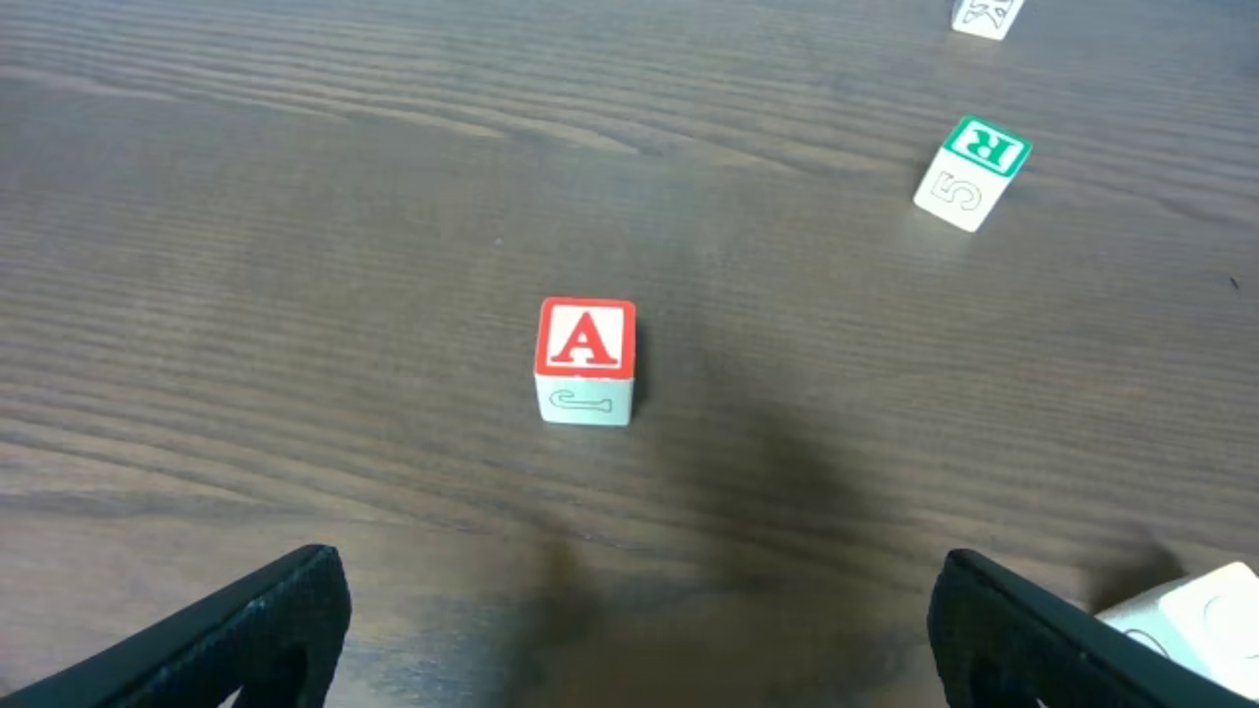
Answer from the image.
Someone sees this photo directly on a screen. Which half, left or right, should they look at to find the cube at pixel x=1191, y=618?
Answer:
Right
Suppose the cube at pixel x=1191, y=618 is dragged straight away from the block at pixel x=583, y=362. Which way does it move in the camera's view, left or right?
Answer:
Right
